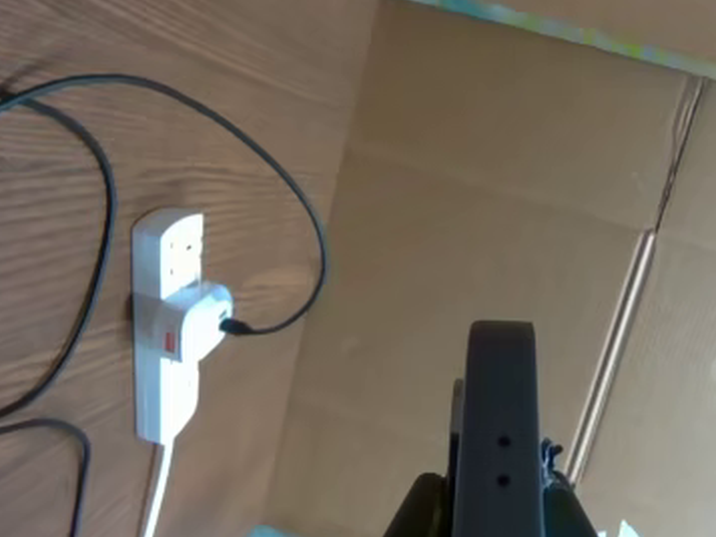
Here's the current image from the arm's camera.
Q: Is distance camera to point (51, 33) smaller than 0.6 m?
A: yes
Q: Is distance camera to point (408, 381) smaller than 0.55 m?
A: no
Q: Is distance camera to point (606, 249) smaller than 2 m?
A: yes
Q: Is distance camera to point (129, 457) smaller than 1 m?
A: yes
